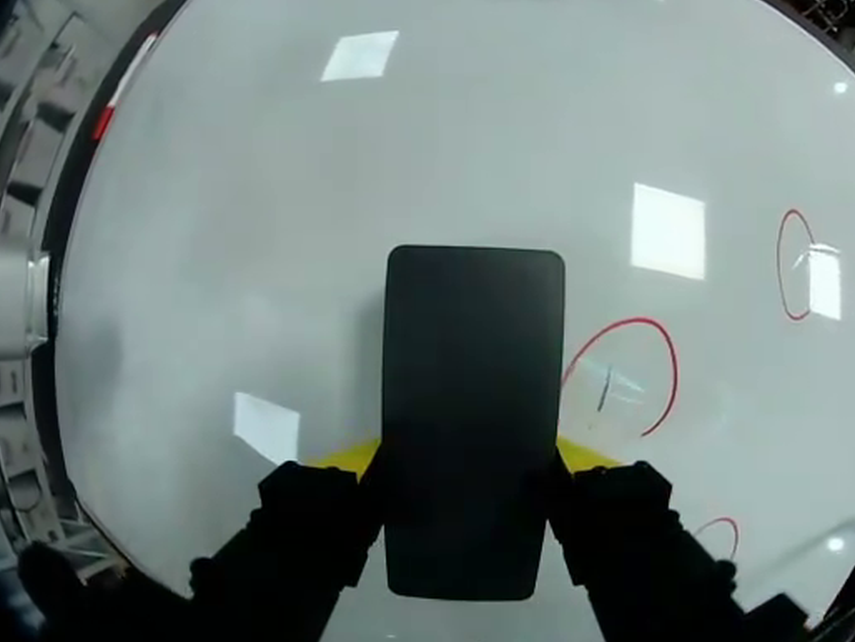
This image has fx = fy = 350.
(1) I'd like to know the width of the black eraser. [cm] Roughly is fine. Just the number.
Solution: 5
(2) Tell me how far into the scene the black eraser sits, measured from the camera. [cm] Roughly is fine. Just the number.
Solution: 9
